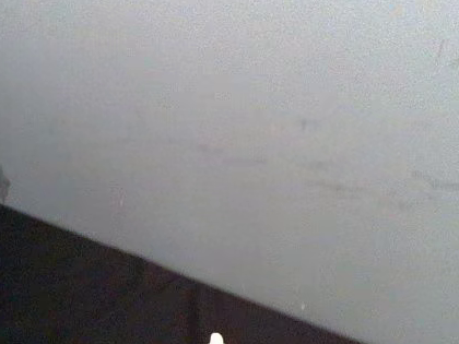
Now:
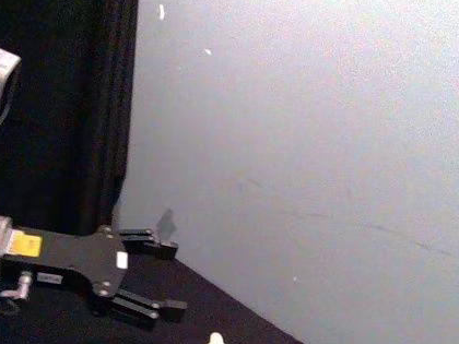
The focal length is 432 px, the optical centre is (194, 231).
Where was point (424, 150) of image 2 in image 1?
[185, 62]
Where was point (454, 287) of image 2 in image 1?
[234, 180]
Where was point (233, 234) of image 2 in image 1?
[59, 174]
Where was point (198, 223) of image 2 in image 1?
[26, 170]
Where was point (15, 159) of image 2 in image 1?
out of view
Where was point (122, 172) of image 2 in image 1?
out of view
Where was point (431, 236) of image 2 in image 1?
[208, 140]
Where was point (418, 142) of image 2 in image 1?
[178, 56]
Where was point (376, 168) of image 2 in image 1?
[154, 87]
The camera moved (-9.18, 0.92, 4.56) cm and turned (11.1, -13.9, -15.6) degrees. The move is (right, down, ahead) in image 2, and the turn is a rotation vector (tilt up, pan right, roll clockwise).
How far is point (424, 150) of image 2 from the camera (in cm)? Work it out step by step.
In image 1: (185, 62)
Lens distortion: small
Without the rotation = (185, 62) rotated by (-11.1, 13.9, 15.6) degrees = (322, 166)
Parallax in x = 322 − 424 = -102 px
Pixels from centre = 322 − 194 = 128 px
Depth = (focal length × move right − pixels from centre × move ahead) ÷ parallax = (432 × (-9.18) − 128 × 4.56) ÷ (-102) = (-3965.76 − 583.68) ÷ (-102) = -4549.44 ÷ (-102) = 44.6 cm
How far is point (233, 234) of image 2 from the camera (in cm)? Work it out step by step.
In image 1: (59, 174)
Lens distortion: small
Without the rotation = (59, 174) rotated by (-11.1, 13.9, 15.6) degrees = (176, 239)
Parallax in x = 176 − 233 = -57 px
Pixels from centre = 176 − 194 = -18 px
Depth = (focal length × move right − pixels from centre × move ahead) ÷ parallax = (432 × (-9.18) − (-18) × 4.56) ÷ (-57) = (-3965.76 − (-82.08)) ÷ (-57) = -3883.68 ÷ (-57) = 68.1 cm
